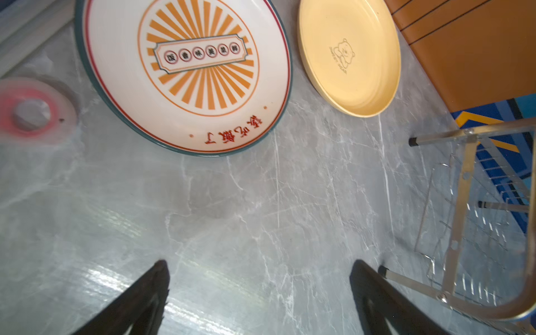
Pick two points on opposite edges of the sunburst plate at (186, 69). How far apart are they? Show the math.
True size ≈ 19.1 cm
Edge pixels: (90, 77), (291, 77)
Size in the image = 291 − 90 = 201 px
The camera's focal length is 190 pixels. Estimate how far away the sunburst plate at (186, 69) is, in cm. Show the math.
Distance from the camera = focal length × true size ÷ size in the image = 190 × 19.1 ÷ 201 = 18.1 cm
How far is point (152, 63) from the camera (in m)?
0.18
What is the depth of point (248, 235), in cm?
22.1
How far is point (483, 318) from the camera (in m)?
0.20
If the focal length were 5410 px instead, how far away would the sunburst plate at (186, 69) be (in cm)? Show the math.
Distance from the camera = focal length × true size ÷ size in the image = 5410 × 19.1 ÷ 201 = 514.1 cm
